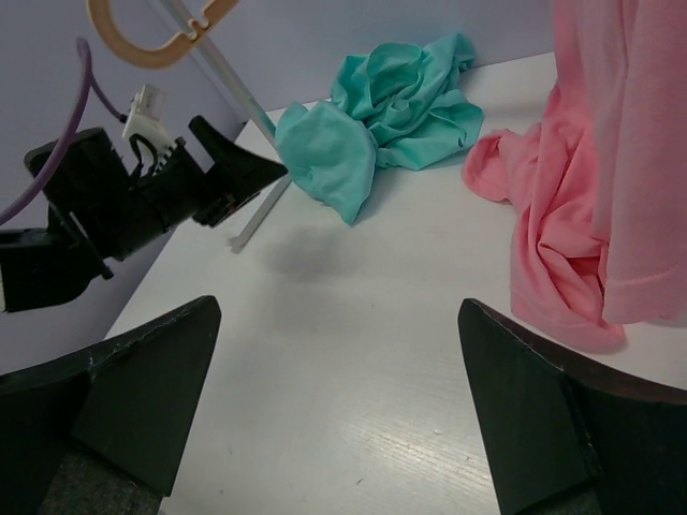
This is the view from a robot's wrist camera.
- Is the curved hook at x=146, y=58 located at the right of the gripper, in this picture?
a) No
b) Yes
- a) No
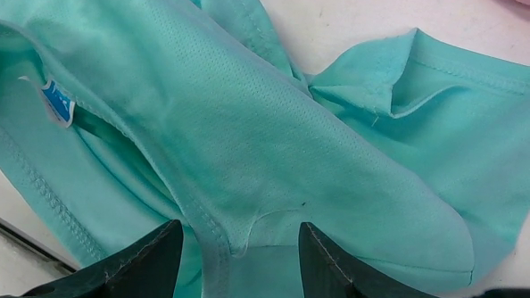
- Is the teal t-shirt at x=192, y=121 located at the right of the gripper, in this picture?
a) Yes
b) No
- b) No
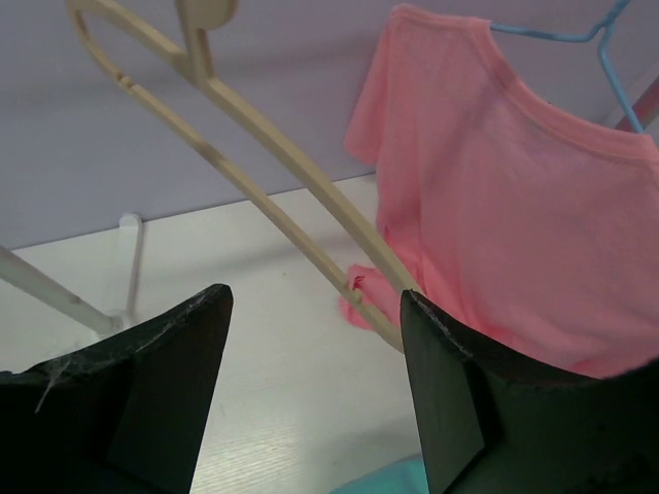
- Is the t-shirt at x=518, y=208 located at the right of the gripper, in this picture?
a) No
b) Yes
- b) Yes
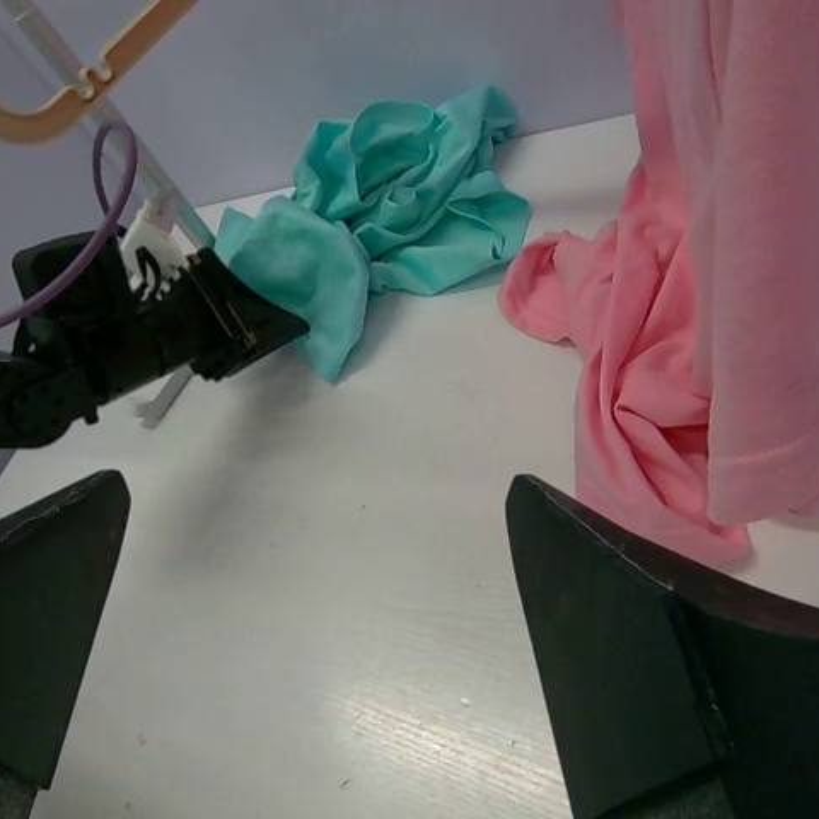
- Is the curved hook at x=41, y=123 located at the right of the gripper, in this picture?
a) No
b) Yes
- a) No
